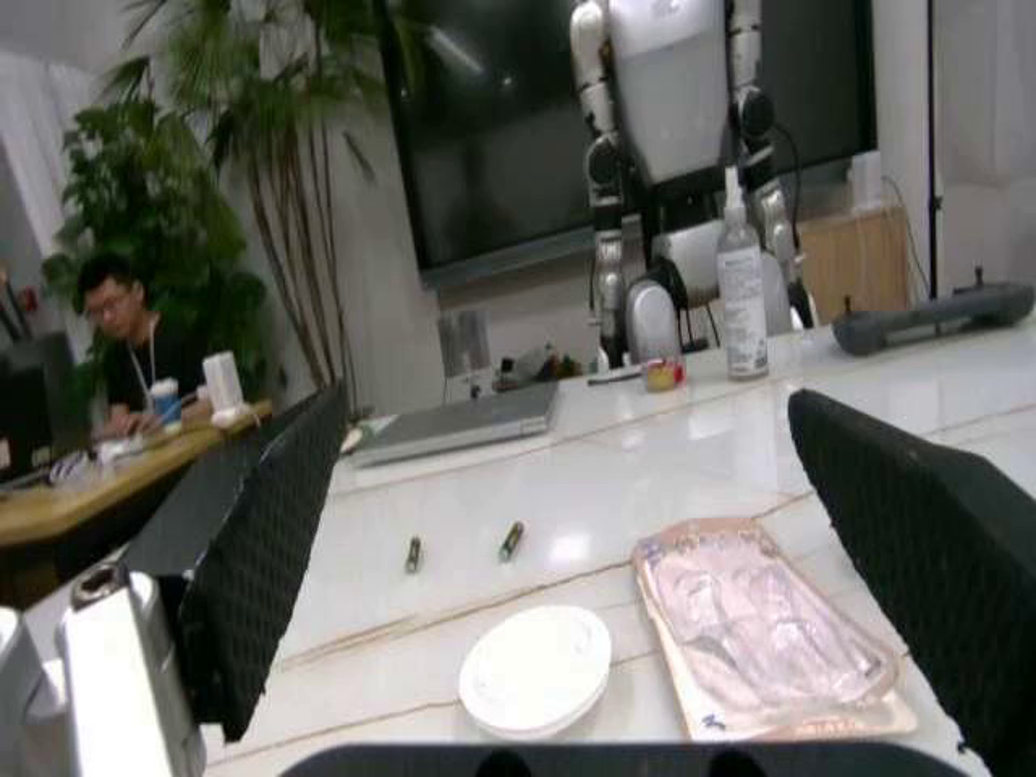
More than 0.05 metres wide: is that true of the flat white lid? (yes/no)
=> Yes.
